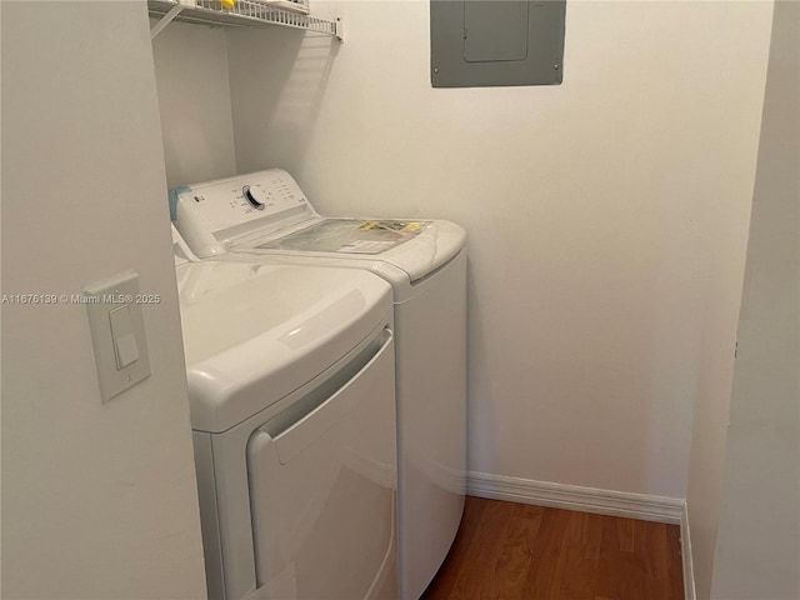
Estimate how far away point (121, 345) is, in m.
0.692
